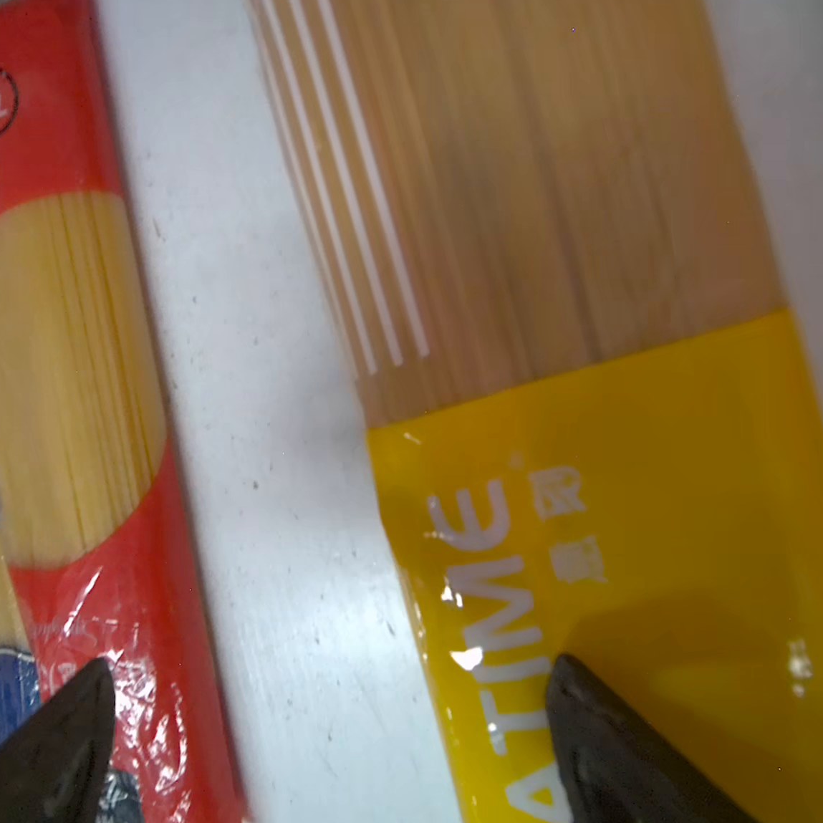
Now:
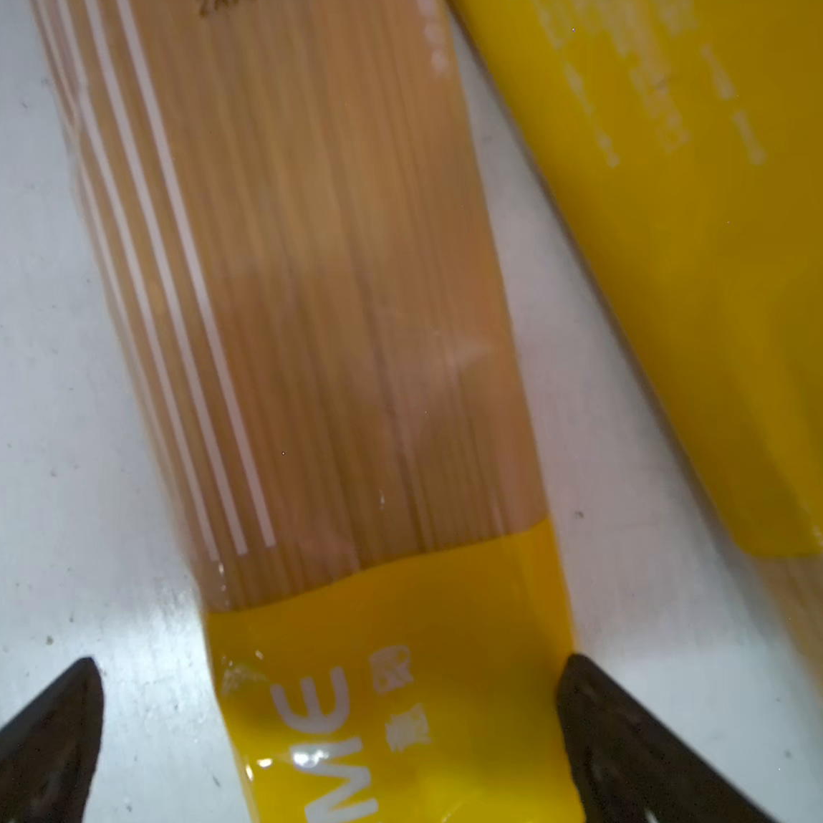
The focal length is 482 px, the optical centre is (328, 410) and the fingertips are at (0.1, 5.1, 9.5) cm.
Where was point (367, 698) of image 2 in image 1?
[528, 517]
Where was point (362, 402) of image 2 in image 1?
[521, 202]
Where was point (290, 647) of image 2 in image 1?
[445, 458]
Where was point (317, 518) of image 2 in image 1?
[467, 326]
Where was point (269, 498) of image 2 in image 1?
[421, 306]
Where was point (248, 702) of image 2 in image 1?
[405, 514]
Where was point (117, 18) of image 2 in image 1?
out of view
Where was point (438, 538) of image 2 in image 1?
[616, 342]
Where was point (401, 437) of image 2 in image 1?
[569, 232]
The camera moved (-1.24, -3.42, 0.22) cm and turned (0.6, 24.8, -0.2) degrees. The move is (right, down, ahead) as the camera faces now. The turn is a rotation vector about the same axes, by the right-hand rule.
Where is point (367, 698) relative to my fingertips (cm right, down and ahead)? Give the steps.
In image 1: (528, 517)
Lens distortion: small
With the camera's turn undone = (528, 517) rotated by (-0.6, -24.8, 0.2) degrees = (309, 514)
Disparity in y = 514 - 698 = -184 px
Pixels from centre = 514 - 410 = 104 px
Depth = (focal length * move down - pixels from centre * move ahead) / disparity = (482 * (-3.42) - 104 * 0.22) / (-184) = (-1648.44 - 22.88) / (-184) = -1671.32 / (-184) = 9.1 cm
Right of the camera ~ 0.7 cm
Down from the camera ~ 5.1 cm
From the fingertips = (right, down, depth) - fingertips = (0.7, 5.1, 9.1) - (0.1, 5.1, 9.5) = (0.6, 0.0, -0.4) cm
Between the fingers? yes
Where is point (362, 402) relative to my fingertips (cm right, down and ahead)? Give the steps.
In image 1: (521, 202)
Lens distortion: small
With the camera's turn undone = (521, 202) rotated by (-0.6, -24.8, 0.2) degrees = (303, 223)
Disparity in y = 223 - 402 = -179 px
Pixels from centre = 223 - 410 = -187 px
Depth = (focal length * move down - pixels from centre * move ahead) / disparity = (482 * (-3.42) - (-187) * 0.22) / (-179) = (-1648.44 - (-41.14)) / (-179) = -1607.3 / (-179) = 9.0 cm
Right of the camera = (x - centre x) * depth / focal length = (362 - 328) * 9.0 / 482 = 0.6 cm
Down from the camera = (y - centre y) * depth / focal length = (402 - 410) * 9.0 / 482 = -0.1 cm
From the fingertips = (right, down, depth) - fingertips = (0.6, -0.1, 9.0) - (0.1, 5.1, 9.5) = (0.5, -5.2, -0.5) cm
Between the fingers? no
